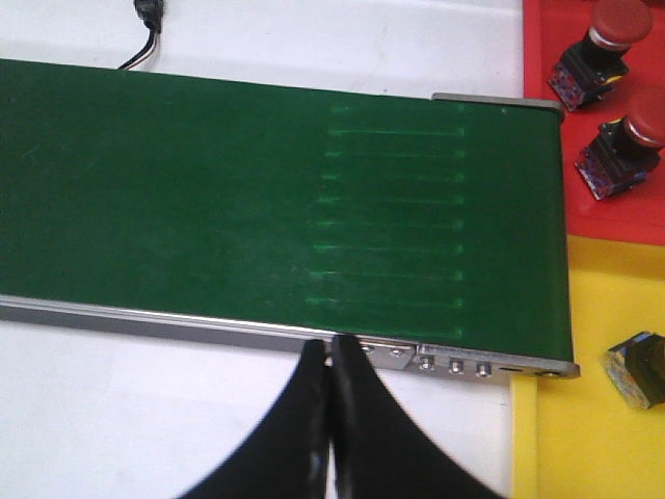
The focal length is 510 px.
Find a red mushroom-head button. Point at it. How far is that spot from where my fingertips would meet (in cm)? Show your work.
Where the fingertips would meet: pixel (342, 378), depth ≈ 11.7 cm
Red mushroom-head button: pixel (647, 103), depth ≈ 29.6 cm
Forward = object depth - fingertip depth = 29.6 - 11.7 = 17.9 cm
Right of the fingertips ≈ 18.0 cm
Down from the fingertips ≈ -10.9 cm
Total distance = √(forward² + right² + down²) = √(17.9² + 18.0² + (-10.9)²) = 27.6 cm
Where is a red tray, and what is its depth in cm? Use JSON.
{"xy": [631, 217], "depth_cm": 34.9}
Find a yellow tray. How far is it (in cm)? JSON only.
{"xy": [583, 446], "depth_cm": 29.7}
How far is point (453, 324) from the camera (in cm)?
25.8
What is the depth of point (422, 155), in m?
0.295
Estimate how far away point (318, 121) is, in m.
0.304
